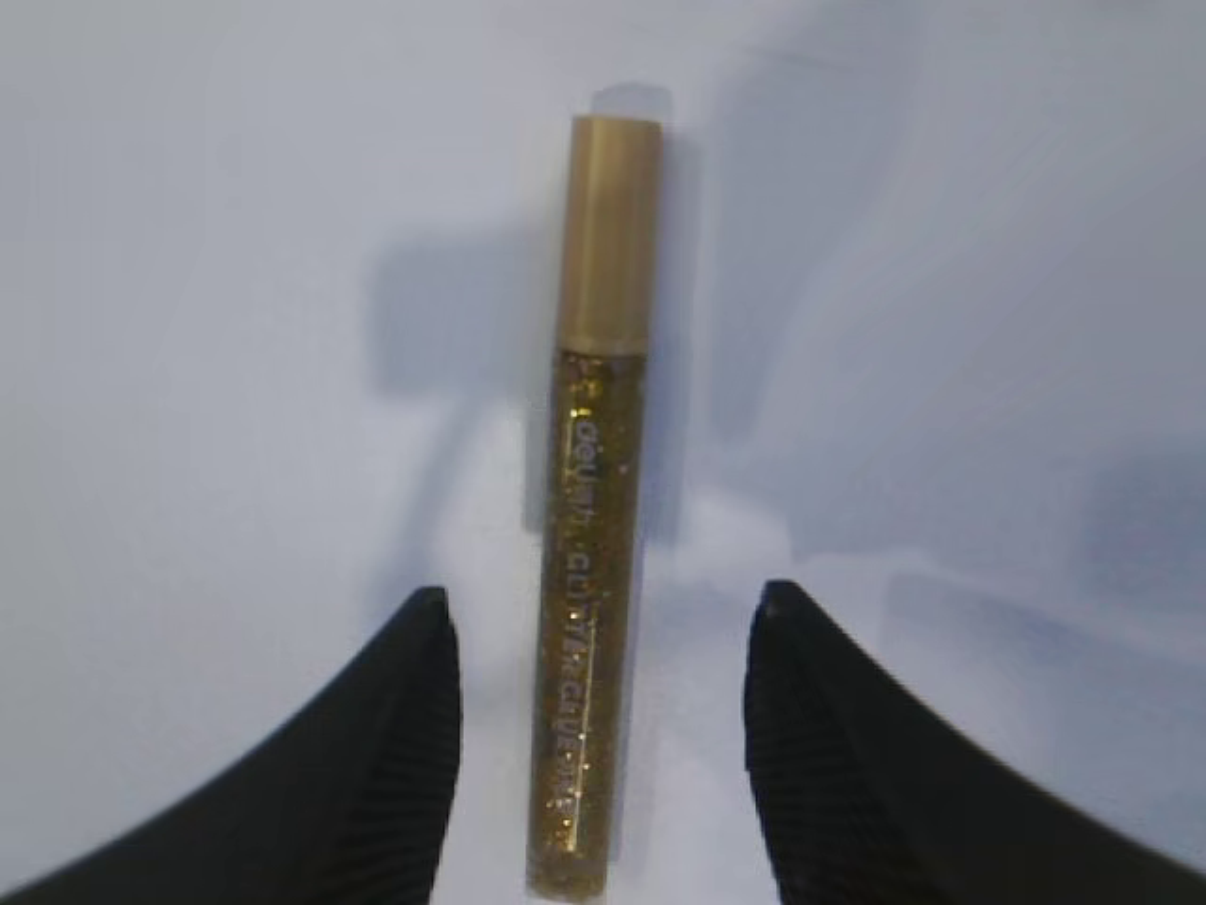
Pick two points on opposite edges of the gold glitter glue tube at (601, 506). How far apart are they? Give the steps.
Physical size: about 1.4 cm
Endpoints: (546, 503), (638, 509)
Size in pixels = sqrt((638 - 546)^2 + (509 - 503)^2) = 92 px
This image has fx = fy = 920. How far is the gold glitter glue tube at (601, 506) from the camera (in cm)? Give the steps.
Distance = focal length * physical size / size in pixels = 920 * 1.4 / 92 = 14.0 cm
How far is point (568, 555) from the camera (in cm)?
13.7
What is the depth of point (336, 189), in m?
0.14
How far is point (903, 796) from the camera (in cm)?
7.3
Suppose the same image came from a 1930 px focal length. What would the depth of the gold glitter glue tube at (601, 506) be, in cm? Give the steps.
Distance = focal length * physical size / size in pixels = 1930 * 1.4 / 92 = 29.4 cm
